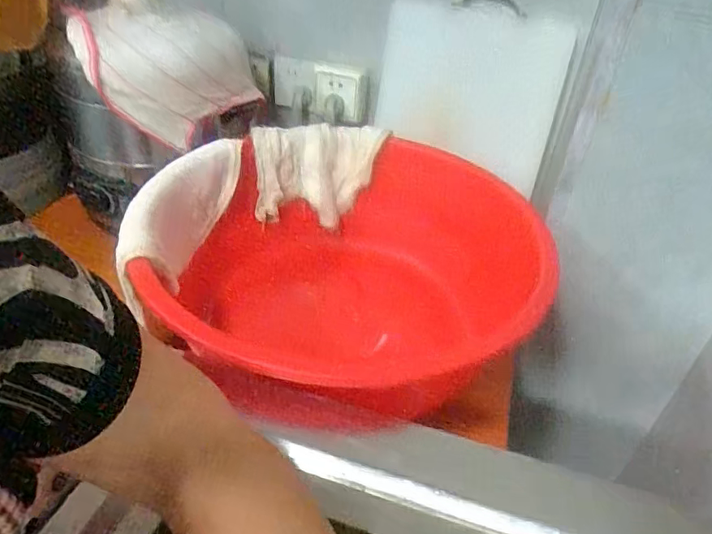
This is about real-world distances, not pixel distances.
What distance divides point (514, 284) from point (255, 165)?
0.396 meters

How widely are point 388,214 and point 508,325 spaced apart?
0.244 meters

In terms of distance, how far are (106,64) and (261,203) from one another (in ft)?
0.805

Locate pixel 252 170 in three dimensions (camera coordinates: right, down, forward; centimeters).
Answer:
(-13.8, -12.8, 71.0)

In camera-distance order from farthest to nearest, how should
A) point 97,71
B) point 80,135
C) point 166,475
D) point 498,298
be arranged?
1. point 498,298
2. point 80,135
3. point 97,71
4. point 166,475

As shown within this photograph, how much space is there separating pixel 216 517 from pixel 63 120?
1.903ft

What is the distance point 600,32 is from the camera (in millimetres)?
623

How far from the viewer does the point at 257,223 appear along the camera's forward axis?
748 millimetres

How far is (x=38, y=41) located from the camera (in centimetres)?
65.1

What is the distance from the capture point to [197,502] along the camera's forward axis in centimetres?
29.5

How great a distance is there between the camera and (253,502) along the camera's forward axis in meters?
0.304

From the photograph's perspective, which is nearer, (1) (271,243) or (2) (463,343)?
(1) (271,243)

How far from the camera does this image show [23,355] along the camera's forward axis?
228 millimetres

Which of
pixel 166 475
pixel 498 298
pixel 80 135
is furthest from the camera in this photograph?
pixel 498 298

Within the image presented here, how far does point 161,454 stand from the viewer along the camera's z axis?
0.290 metres

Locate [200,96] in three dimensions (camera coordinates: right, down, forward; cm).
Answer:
(-18.8, -20.6, 64.8)

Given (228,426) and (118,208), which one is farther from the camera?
(118,208)

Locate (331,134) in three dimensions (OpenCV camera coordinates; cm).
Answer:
(-3.2, -17.5, 70.3)

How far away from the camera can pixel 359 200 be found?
0.751 metres

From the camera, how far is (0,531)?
0.251m

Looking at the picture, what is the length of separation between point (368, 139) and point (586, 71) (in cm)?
28.7

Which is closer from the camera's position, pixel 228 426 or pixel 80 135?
pixel 228 426

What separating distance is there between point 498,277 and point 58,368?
2.070ft
